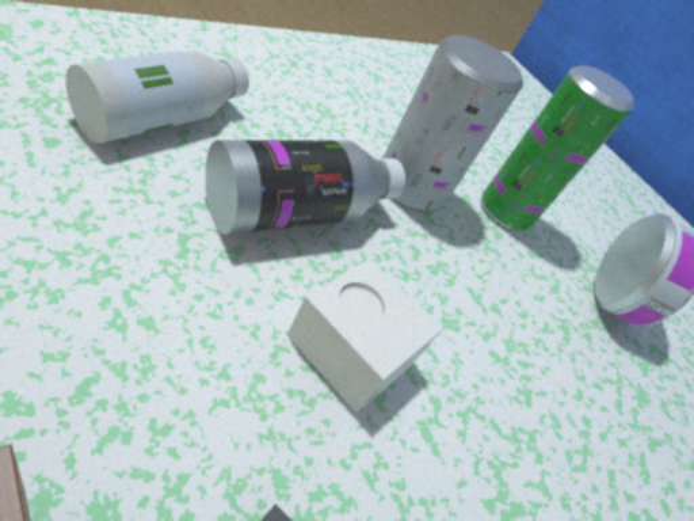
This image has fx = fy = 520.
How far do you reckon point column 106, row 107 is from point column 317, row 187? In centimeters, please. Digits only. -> 14.0
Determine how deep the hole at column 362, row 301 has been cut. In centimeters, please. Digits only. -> 0.4
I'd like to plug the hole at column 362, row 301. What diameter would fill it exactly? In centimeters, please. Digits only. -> 2.8
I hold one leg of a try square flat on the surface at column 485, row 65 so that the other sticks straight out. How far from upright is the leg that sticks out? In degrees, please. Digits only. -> 0
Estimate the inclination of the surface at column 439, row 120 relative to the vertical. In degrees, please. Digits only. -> 0
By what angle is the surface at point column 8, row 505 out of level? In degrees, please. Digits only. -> 0
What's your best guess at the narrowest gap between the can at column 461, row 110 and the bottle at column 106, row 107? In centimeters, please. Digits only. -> 12.1
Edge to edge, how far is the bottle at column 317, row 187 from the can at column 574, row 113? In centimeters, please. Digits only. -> 10.4
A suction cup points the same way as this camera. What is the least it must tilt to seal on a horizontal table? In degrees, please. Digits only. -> 46
